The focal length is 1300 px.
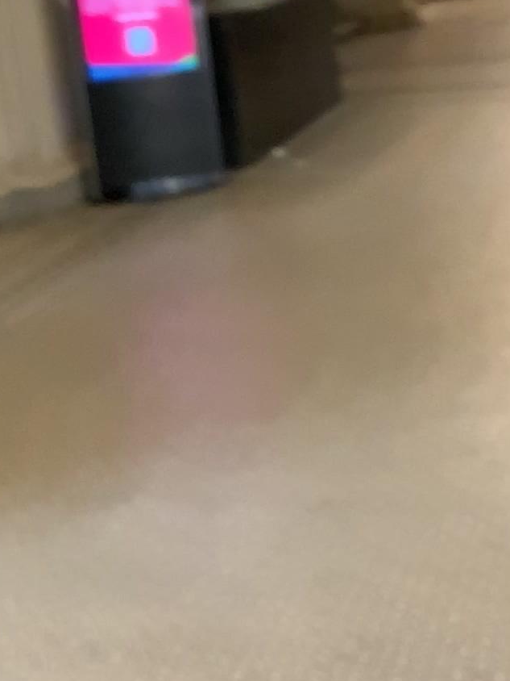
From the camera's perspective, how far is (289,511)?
3.30 m

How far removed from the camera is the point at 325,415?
387 cm

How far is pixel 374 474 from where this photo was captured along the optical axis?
3441 mm

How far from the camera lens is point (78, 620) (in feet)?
9.55

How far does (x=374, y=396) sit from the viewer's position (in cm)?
396

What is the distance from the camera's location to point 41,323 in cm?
505

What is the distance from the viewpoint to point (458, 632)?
2.67 meters
